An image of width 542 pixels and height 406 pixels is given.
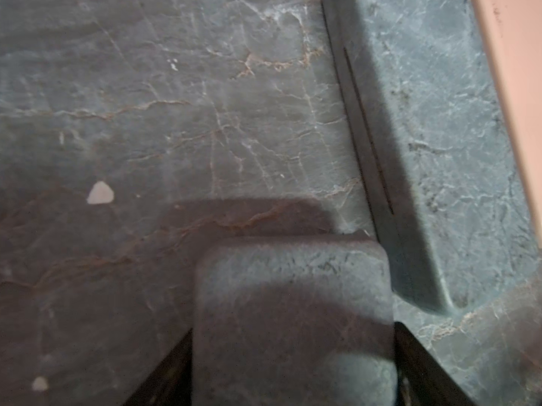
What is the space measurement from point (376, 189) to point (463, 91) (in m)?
0.056

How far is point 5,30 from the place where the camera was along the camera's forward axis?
104mm

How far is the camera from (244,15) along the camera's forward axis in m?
0.122

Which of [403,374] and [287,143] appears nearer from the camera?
[403,374]

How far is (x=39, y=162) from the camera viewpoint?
0.336 feet

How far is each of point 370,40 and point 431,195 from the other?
0.206 ft

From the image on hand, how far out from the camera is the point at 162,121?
0.365 ft

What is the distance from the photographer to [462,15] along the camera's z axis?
107mm

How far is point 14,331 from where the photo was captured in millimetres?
97

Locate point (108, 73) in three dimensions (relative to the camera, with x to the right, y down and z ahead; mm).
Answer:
(-66, -50, 109)

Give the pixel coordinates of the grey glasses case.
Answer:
(291, 283)

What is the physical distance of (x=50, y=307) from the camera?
0.326 ft

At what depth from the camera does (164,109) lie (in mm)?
112

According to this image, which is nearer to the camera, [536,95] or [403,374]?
[403,374]

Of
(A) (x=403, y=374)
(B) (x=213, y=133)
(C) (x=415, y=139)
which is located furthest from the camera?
(B) (x=213, y=133)

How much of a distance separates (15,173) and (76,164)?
0.018 metres

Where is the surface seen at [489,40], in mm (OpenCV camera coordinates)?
(112, -78, 115)

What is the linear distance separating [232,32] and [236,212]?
81 mm
